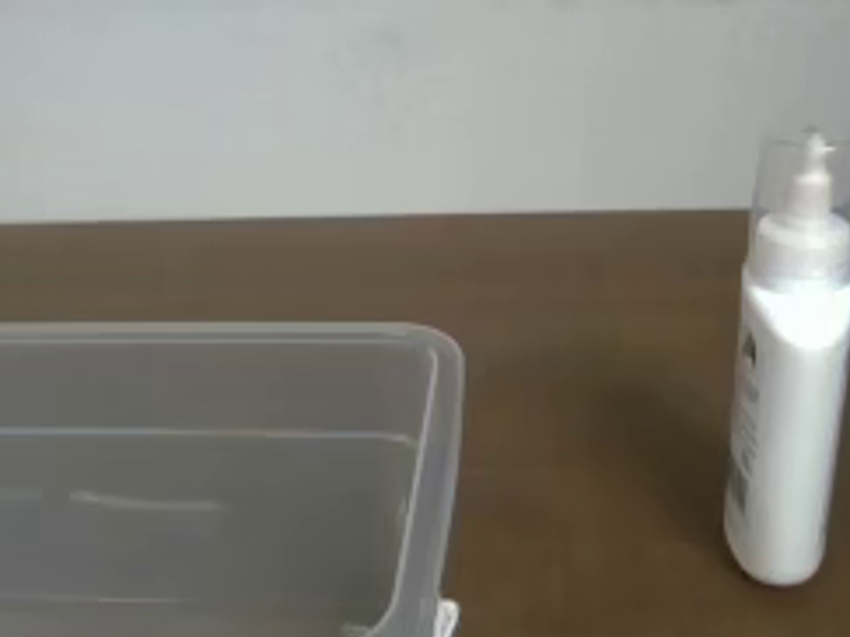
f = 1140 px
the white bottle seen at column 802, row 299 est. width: 0.029 m
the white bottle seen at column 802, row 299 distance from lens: 0.310 m
